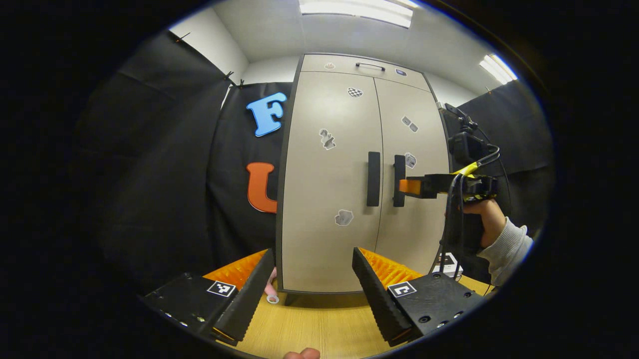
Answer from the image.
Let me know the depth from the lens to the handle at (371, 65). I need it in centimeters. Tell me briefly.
The handle at (371, 65) sits about 39.3 cm away.
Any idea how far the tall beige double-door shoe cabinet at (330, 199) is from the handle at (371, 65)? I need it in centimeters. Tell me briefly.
Straight line: 53.1 cm.
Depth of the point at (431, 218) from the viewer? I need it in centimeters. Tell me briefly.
37.5 cm from the camera.
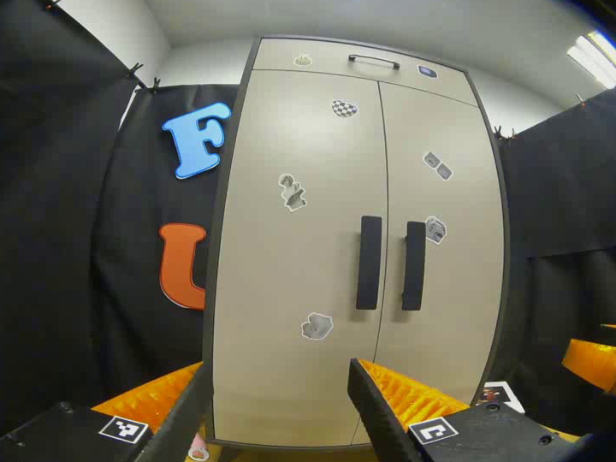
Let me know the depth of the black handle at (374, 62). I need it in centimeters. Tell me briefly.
The black handle at (374, 62) sits about 44.8 cm away.
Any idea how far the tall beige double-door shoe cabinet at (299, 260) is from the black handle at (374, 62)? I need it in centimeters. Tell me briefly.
Straight line: 46.9 cm.
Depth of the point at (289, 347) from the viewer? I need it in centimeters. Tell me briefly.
35.2 cm from the camera.
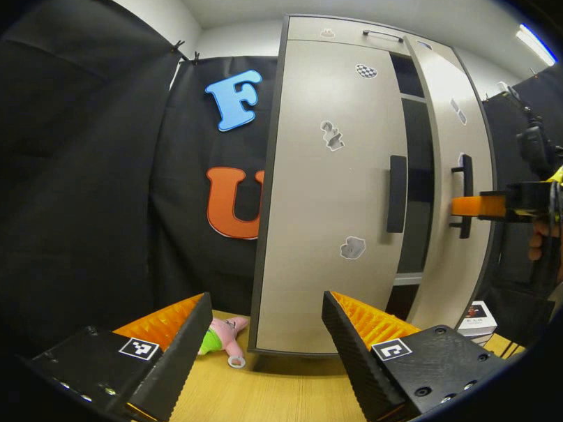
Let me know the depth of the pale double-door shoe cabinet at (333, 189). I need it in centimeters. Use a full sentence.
The pale double-door shoe cabinet at (333, 189) sits about 35.7 cm away.
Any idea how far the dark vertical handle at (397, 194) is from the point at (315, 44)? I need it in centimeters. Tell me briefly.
Straight line: 38.9 cm.
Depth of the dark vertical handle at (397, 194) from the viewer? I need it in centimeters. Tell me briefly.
31.5 cm from the camera.
